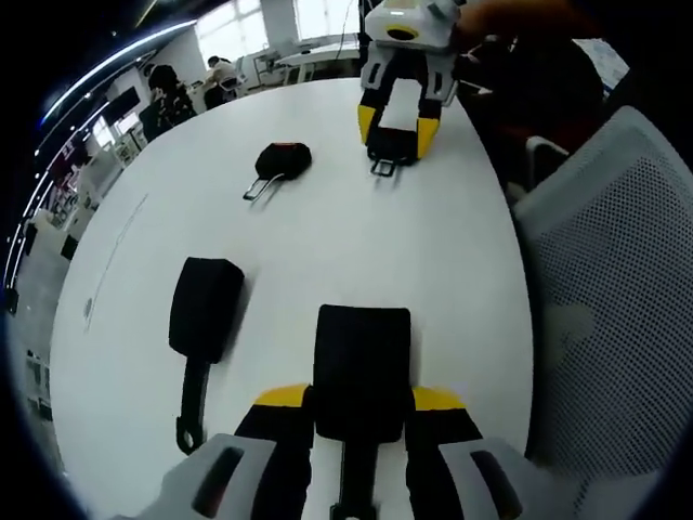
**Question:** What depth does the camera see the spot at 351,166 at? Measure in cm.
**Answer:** That's 22.0 cm.

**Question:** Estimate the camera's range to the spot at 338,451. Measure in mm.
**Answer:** The spot at 338,451 sits about 109 mm away.

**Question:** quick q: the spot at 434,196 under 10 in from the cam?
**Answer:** yes

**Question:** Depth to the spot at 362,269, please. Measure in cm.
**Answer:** Close to 16.3 cm.

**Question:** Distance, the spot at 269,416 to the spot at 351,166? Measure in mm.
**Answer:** Looks like 226 mm.

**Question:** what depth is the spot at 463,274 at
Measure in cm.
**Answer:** Roughly 15.5 cm.

